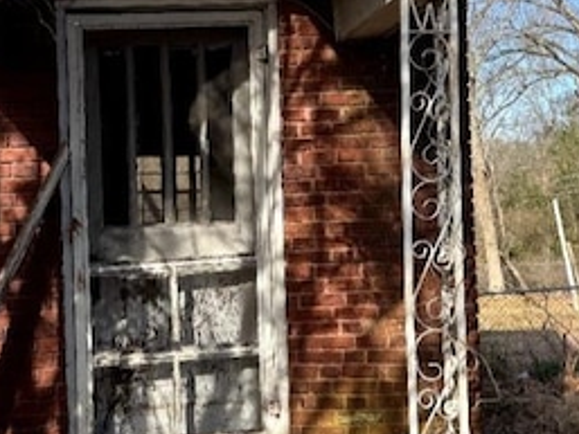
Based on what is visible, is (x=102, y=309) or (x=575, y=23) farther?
(x=575, y=23)

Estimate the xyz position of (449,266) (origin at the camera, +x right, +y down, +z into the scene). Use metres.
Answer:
(0.68, 0.21, 4.21)

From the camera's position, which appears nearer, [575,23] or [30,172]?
[30,172]

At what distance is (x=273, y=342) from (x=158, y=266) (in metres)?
0.75

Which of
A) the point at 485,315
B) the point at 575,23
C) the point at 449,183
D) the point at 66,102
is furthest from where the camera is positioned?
the point at 575,23

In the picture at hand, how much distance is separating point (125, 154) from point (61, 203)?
519 millimetres

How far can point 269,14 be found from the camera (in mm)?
5081

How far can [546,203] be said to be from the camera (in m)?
37.1

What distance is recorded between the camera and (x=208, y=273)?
5265mm

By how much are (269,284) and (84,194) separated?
1.08 m

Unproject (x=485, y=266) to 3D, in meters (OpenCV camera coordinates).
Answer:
(5.50, 1.38, 27.90)

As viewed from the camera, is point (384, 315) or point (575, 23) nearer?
point (384, 315)

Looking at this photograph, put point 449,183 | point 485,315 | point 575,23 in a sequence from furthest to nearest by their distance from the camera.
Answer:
point 575,23
point 485,315
point 449,183

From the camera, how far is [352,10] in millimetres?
4724

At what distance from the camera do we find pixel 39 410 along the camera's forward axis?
193 inches

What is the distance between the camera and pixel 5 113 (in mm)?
4872

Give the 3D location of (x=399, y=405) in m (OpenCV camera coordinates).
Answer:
(0.56, 0.97, 5.06)

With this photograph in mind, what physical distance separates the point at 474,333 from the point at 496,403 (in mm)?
3941

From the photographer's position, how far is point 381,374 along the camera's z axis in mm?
5076

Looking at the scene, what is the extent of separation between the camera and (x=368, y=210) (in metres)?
5.09

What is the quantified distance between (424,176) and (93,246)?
1.80m

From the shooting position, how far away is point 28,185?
4.88m

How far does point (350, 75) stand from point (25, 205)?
5.95 feet
